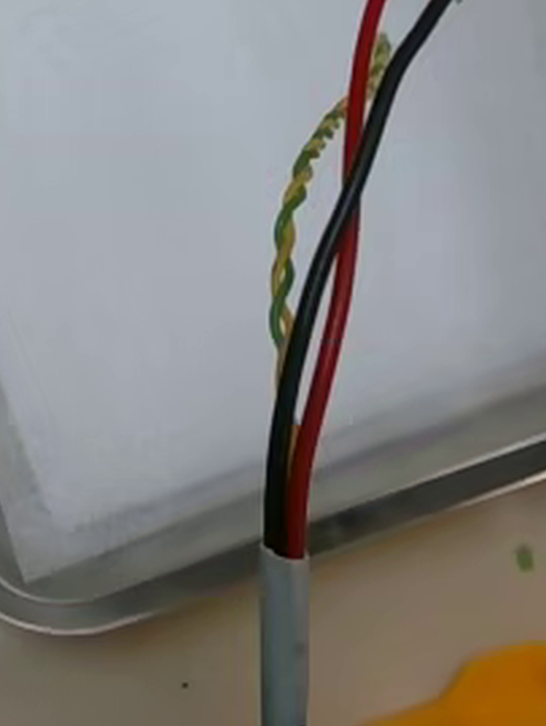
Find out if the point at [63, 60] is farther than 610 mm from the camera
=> nope
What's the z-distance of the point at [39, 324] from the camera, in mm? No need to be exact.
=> 309 mm
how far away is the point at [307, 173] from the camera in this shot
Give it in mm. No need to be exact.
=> 295 mm
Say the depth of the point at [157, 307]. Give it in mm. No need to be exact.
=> 307 mm
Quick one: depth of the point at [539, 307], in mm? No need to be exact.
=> 305 mm
